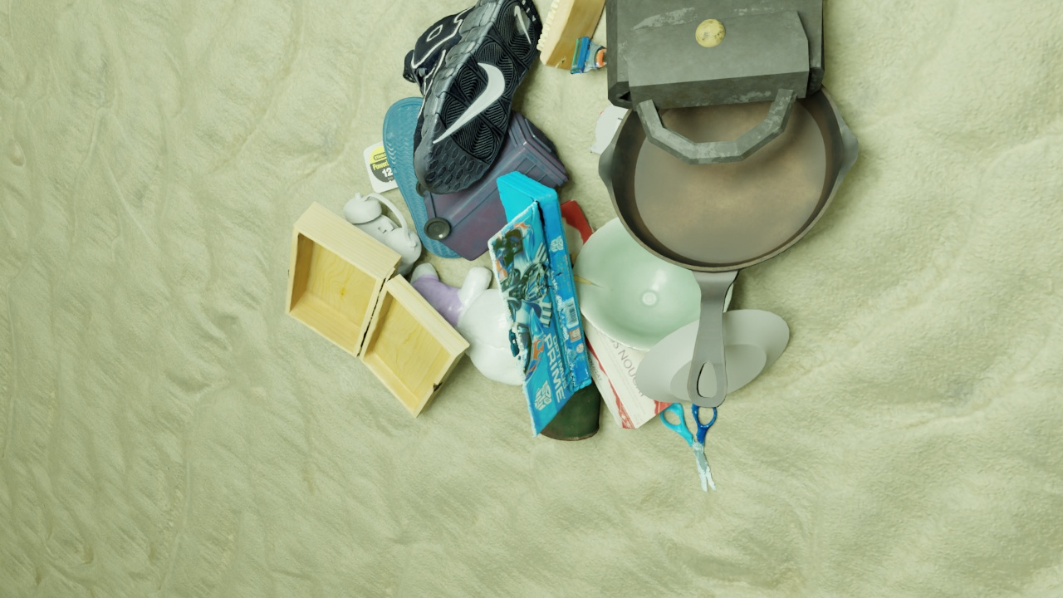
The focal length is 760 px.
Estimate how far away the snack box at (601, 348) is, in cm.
90.0
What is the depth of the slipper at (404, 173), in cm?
95.3
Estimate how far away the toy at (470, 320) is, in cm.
98.2
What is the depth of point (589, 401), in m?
0.772
